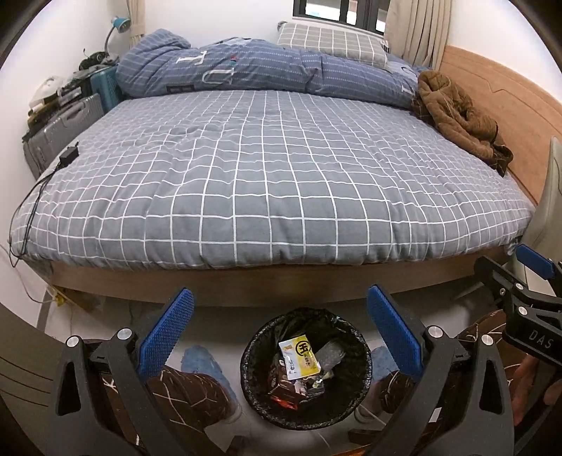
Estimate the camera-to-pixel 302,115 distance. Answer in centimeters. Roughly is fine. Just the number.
60
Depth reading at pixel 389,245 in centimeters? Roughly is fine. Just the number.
31
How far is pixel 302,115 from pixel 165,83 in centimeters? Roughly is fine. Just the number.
75
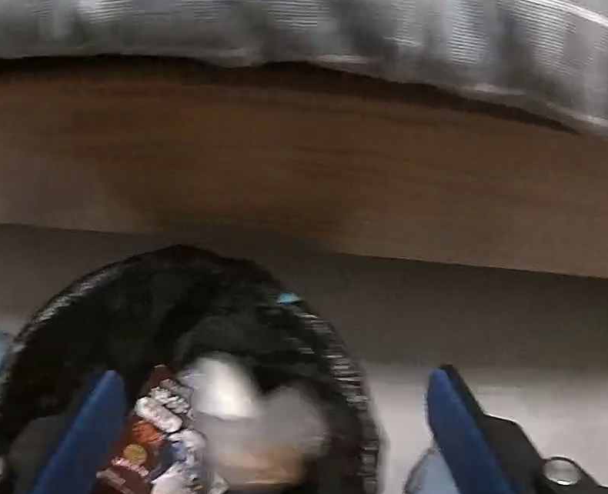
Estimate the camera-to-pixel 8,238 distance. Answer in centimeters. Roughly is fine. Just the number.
58
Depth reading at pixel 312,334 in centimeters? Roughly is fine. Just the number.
30
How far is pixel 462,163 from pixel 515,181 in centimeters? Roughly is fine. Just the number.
3
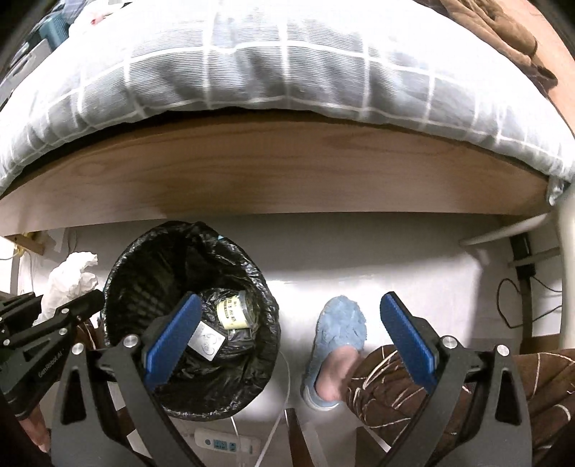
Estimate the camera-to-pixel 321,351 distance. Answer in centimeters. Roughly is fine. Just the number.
44
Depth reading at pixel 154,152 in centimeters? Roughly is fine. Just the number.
16
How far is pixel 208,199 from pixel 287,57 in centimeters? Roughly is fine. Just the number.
20
